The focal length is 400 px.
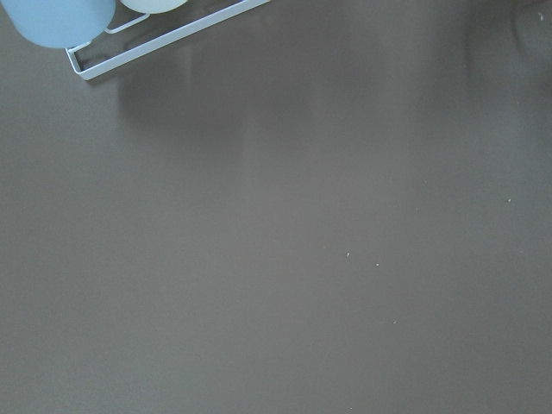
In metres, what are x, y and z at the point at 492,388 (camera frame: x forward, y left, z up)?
(0.339, -0.183, -0.152)

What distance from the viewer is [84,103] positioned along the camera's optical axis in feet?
1.237

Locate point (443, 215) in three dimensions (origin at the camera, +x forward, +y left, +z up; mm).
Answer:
(355, -148, -5)

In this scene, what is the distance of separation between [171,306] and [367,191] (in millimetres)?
203

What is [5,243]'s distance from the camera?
1.201 feet

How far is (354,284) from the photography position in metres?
0.352

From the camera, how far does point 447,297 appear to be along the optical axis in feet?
1.142

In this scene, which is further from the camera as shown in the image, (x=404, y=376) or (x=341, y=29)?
(x=341, y=29)

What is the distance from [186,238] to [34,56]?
0.759 ft

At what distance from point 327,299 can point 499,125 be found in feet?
0.724

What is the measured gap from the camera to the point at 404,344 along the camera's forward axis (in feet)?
1.133

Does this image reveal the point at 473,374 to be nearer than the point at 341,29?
Yes

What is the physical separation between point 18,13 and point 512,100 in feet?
1.313

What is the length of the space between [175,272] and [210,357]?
0.264ft

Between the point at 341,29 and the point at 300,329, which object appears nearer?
the point at 300,329

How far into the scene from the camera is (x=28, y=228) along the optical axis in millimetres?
367

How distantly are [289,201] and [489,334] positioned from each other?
20.7 cm

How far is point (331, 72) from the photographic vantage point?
37.2 cm

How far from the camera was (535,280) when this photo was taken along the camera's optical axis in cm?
34.7

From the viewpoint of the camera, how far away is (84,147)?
1.223ft

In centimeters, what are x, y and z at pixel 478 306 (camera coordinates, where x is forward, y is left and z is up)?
(34.6, -17.4, -8.4)
